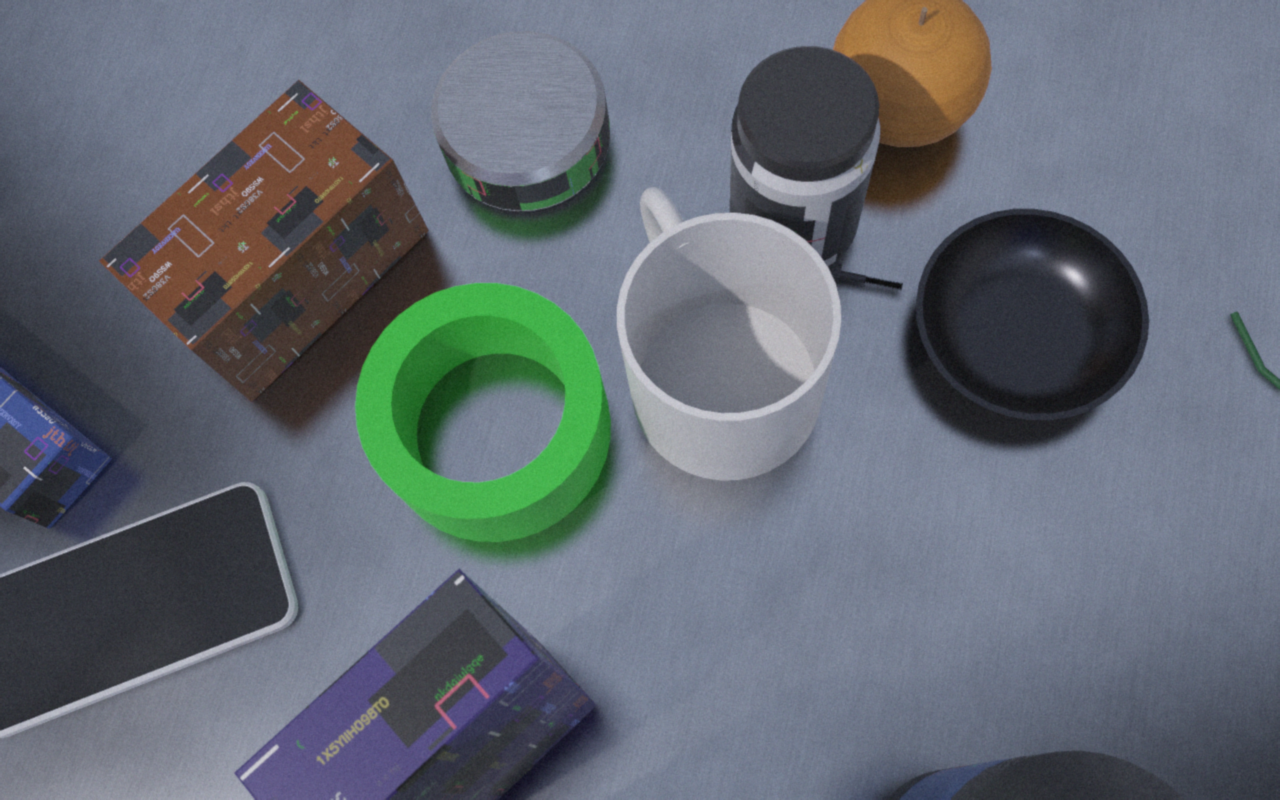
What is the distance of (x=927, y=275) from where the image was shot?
0.563 meters

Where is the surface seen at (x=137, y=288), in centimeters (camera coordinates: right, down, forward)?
(-21.6, -4.8, 53.0)

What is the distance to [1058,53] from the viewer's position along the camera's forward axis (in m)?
0.622

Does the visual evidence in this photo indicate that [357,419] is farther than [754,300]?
No

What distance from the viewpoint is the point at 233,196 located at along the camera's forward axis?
0.542 meters

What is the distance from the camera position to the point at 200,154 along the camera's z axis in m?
0.633

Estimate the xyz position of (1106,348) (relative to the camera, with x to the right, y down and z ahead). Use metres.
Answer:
(0.213, -0.023, 0.561)

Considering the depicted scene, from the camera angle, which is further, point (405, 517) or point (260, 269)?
point (405, 517)

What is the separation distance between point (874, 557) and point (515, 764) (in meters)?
0.181

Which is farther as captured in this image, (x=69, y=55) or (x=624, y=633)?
(x=69, y=55)

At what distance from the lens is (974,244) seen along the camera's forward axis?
57.6cm

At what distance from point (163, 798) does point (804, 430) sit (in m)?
0.321

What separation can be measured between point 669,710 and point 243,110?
0.375 metres

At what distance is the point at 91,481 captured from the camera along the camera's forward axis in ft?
1.904

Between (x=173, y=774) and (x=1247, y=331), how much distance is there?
52.2 cm

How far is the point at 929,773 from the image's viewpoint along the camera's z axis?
19.64 inches

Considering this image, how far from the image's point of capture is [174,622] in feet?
1.803

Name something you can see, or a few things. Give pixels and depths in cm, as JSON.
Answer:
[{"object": "bowl", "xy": [1032, 314], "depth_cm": 57.5}]
